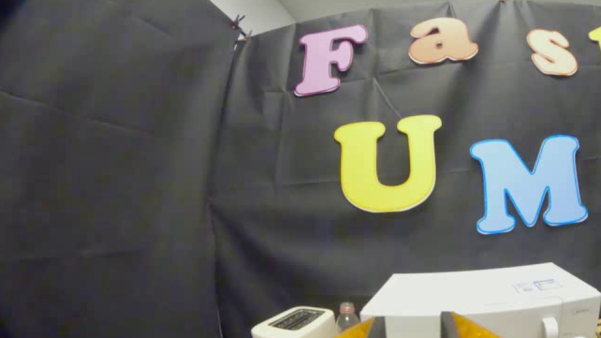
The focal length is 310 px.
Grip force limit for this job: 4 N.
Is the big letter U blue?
No, the letter U is yellow.
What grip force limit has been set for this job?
The grip force limit is set to 4 N.
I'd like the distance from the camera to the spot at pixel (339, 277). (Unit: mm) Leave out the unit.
881
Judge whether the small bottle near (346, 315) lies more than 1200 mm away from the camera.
No.
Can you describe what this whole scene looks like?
A black cloth backdrop is hung up and decorated with big colorful letters, including a pink F, a yellow U and a blue M. Below it are a white boxy appliance, a smaller cream-colored item with a dark panel, and a bottle between them. The orange and dark tips of the gripper show at the bottom edge.
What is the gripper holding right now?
Nothing that can be seen
